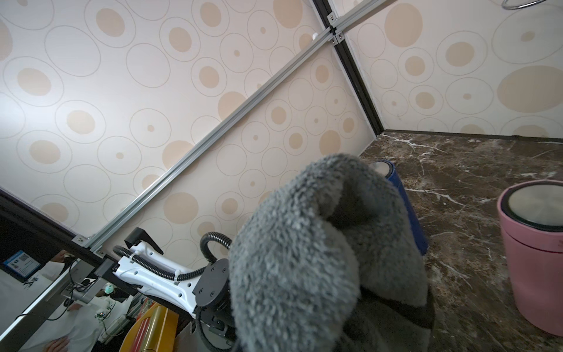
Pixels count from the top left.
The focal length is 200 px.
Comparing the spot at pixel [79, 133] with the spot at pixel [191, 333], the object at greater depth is the spot at pixel [191, 333].
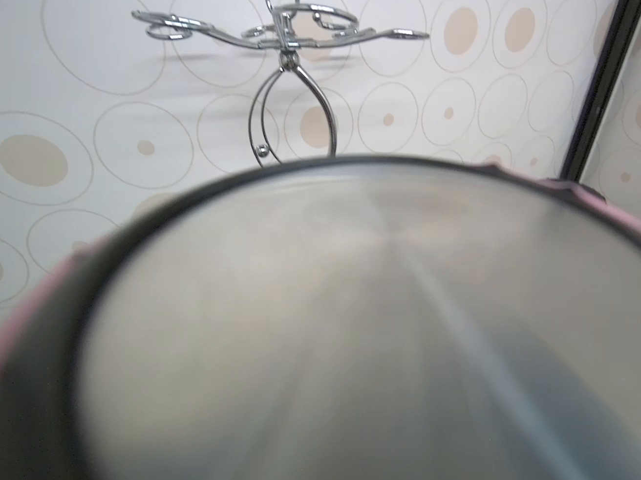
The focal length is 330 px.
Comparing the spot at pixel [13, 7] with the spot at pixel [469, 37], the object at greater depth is the spot at pixel [469, 37].
